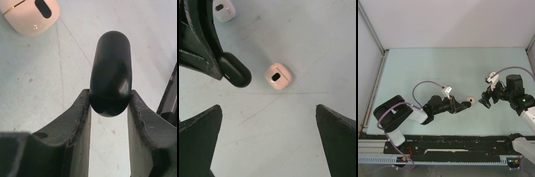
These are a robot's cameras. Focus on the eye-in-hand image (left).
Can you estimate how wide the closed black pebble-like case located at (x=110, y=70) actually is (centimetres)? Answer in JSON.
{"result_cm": 2.5}
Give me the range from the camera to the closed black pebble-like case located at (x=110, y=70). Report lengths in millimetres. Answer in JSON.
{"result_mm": 125}
